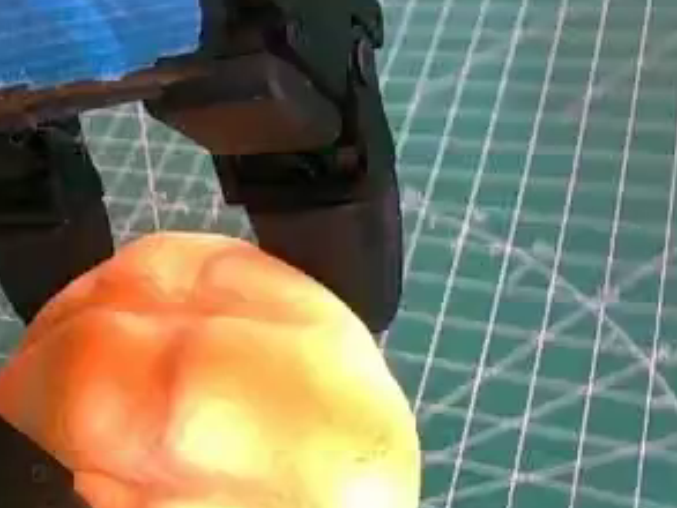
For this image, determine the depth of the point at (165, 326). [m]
0.134m

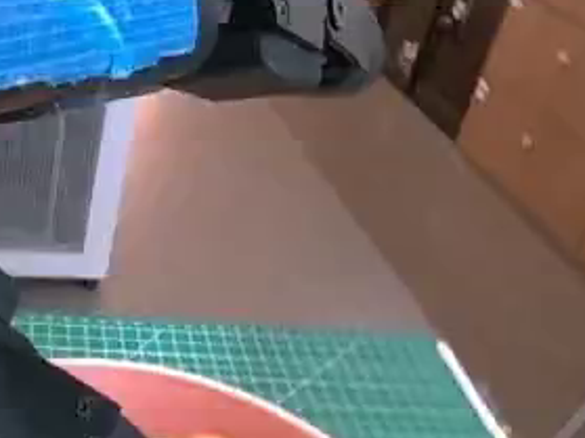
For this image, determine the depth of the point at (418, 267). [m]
2.099m

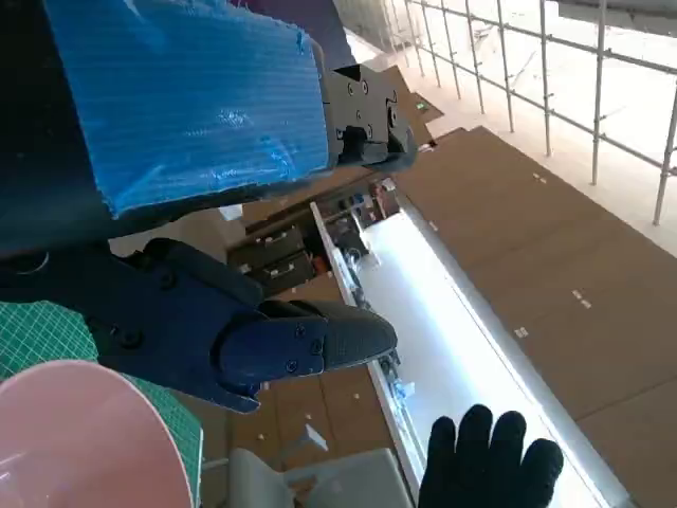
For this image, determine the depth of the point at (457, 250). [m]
2.675m

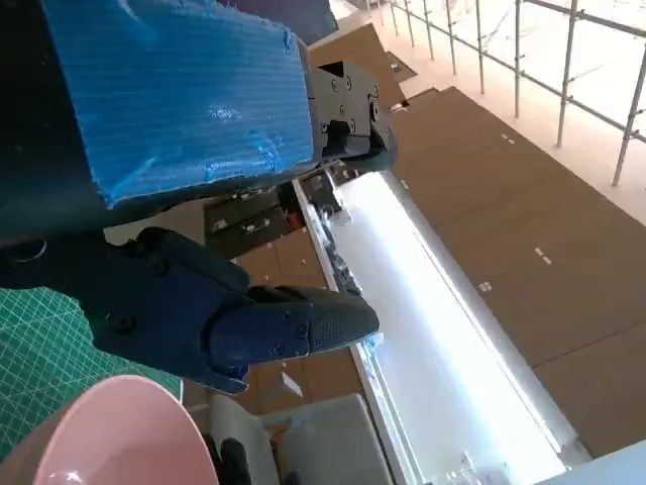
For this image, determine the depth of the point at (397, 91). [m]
4.105m

